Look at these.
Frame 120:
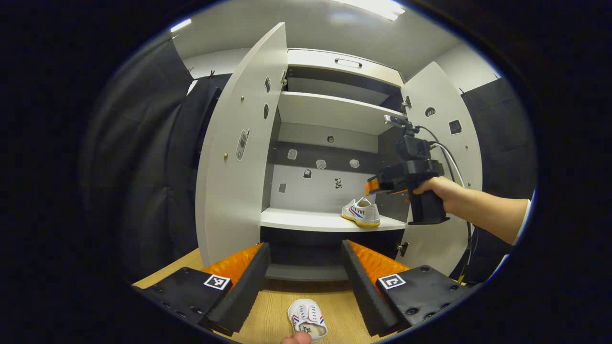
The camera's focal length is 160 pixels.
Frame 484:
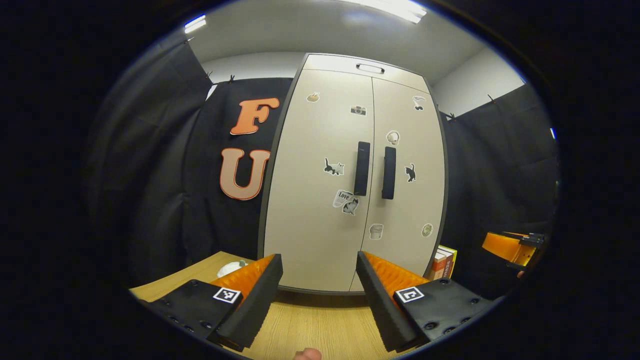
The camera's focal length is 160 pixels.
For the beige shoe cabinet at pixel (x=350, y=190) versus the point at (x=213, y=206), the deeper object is the point at (x=213, y=206).
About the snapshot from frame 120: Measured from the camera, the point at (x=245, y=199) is 278 millimeters away.
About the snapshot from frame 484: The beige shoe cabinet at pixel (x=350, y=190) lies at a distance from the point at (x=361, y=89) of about 373 millimeters.
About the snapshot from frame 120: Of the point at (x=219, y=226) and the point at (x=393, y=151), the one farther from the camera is the point at (x=393, y=151).
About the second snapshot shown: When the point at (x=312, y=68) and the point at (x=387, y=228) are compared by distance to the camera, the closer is the point at (x=387, y=228).
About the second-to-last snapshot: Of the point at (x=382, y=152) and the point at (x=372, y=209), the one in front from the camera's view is the point at (x=372, y=209).
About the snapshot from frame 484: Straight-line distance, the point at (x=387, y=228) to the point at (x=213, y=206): 914 millimeters.
